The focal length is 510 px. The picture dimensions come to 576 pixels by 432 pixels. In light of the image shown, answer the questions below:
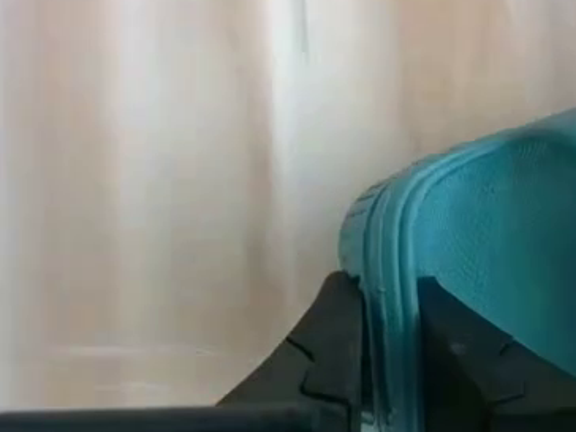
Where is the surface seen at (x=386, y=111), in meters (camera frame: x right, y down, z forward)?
(0.030, -0.032, 0.155)

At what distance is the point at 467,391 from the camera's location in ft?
0.217

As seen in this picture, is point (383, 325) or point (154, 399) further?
point (154, 399)

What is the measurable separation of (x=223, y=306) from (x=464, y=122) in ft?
0.307

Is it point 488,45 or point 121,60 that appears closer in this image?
point 121,60

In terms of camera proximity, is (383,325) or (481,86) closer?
(383,325)

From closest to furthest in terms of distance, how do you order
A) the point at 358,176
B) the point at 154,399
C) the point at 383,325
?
the point at 383,325
the point at 154,399
the point at 358,176

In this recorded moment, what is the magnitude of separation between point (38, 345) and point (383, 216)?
0.086 m

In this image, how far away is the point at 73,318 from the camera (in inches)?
5.07

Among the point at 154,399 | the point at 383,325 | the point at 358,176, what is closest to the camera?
the point at 383,325

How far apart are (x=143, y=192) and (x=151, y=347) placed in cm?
3.9

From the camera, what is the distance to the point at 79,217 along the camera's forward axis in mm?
132

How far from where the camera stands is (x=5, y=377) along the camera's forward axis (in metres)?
0.124

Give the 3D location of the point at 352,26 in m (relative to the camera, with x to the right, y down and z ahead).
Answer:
(0.020, -0.058, 0.156)

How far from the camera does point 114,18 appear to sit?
0.141 meters

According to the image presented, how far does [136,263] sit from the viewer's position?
0.134 metres

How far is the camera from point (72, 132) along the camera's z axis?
0.134 m

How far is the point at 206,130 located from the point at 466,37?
0.092m

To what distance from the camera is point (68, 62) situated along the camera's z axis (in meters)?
0.137

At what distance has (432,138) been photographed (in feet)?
0.515

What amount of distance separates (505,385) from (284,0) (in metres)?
0.128

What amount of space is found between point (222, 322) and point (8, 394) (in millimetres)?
49

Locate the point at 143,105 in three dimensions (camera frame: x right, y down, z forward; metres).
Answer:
(-0.037, -0.029, 0.139)
